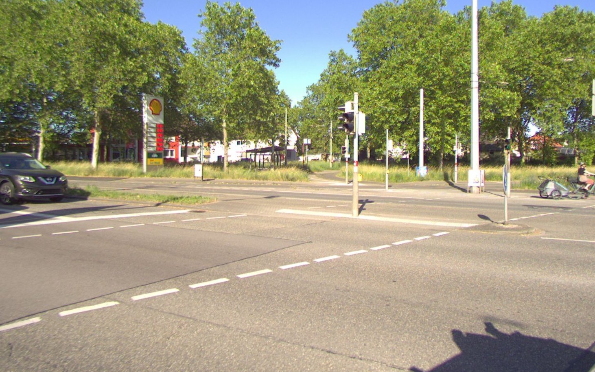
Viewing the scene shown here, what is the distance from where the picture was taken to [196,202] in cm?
1311

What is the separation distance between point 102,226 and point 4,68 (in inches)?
1161

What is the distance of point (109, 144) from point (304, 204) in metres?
51.3

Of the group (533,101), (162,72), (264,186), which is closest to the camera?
(264,186)

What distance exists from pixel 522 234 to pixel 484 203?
295 inches

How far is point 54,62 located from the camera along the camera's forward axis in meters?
30.0

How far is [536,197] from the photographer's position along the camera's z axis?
18862 millimetres

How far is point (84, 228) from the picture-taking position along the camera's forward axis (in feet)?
29.4

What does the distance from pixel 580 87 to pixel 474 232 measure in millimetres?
39269

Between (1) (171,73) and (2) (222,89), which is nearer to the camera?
(2) (222,89)

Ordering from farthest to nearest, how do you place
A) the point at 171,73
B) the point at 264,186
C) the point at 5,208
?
the point at 171,73
the point at 264,186
the point at 5,208

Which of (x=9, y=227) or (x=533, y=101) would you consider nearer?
(x=9, y=227)

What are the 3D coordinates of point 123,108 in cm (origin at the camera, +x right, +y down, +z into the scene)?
(-1985, -848, 4521)

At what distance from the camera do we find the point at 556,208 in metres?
14.0

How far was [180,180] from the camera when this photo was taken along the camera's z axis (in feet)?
98.9

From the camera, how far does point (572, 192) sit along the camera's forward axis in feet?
71.8

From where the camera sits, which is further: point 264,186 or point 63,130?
point 63,130

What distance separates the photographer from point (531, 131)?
58882 millimetres

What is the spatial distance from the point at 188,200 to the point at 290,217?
13.6ft

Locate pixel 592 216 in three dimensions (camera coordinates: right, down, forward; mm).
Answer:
(8392, 820, 11791)

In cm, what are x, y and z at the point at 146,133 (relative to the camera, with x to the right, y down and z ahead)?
(-1309, -437, 3453)

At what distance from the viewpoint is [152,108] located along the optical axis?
34.8m

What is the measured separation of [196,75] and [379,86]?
19.9 m
